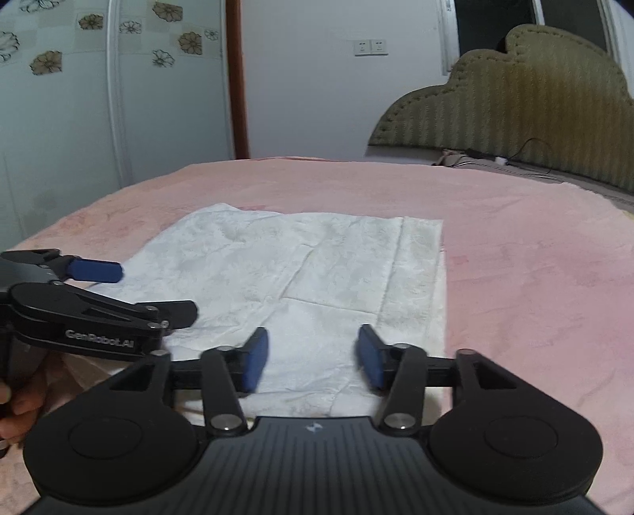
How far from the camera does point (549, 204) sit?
1.576 ft

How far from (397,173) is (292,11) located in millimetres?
1472

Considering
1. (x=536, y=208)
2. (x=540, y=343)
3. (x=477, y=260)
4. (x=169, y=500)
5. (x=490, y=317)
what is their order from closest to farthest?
(x=169, y=500)
(x=540, y=343)
(x=490, y=317)
(x=477, y=260)
(x=536, y=208)

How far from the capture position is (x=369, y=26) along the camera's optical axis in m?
1.22

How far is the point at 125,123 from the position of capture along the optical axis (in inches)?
37.47

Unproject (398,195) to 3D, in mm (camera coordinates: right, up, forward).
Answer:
(155, 132, 528)

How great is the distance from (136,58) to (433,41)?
1466 millimetres

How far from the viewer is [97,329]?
126 millimetres

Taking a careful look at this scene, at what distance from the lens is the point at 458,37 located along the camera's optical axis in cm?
110.4

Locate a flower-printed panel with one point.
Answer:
[59, 59]

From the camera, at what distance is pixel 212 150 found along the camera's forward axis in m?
1.56

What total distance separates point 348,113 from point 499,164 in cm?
85.5

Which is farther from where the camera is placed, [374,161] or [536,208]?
[374,161]

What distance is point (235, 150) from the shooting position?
1774 mm

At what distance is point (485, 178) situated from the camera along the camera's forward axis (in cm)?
65.2

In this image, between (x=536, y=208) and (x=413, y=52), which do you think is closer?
(x=536, y=208)

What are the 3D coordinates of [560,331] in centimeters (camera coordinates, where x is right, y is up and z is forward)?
(20.0, -5.3, 17.8)

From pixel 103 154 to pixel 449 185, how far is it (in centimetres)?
117.8
